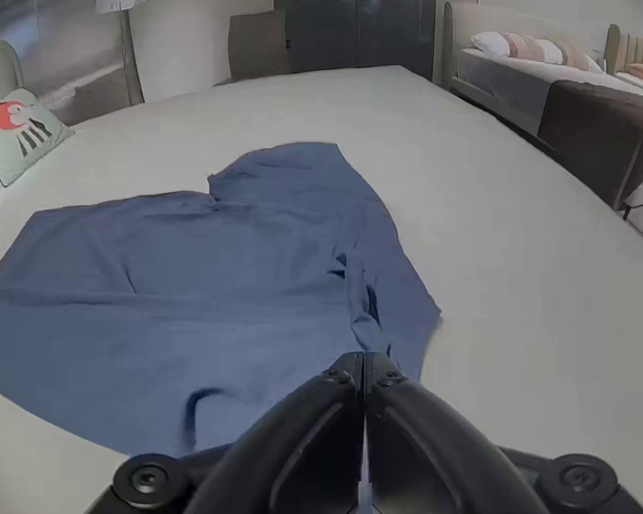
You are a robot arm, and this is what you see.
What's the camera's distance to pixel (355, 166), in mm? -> Its depth is about 416 mm.
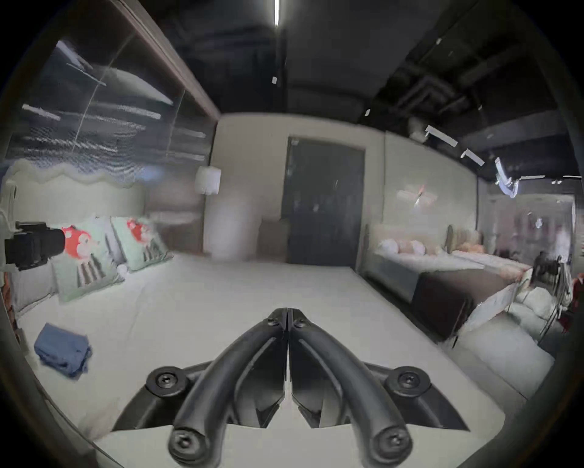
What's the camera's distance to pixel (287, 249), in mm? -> Its depth is about 2022 mm.
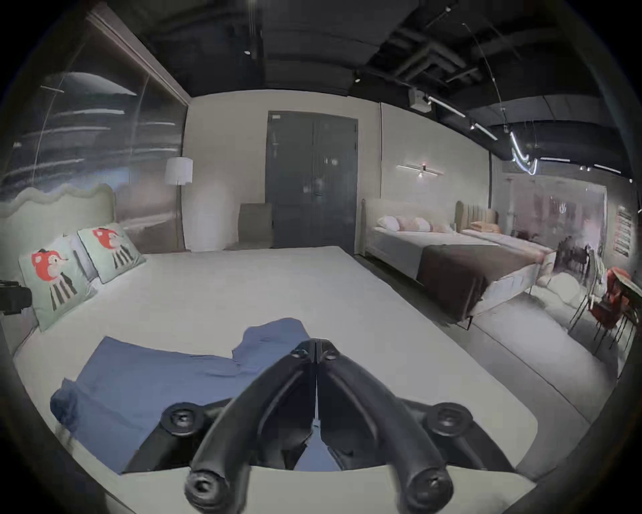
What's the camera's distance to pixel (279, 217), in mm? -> Its depth is about 2830 mm.
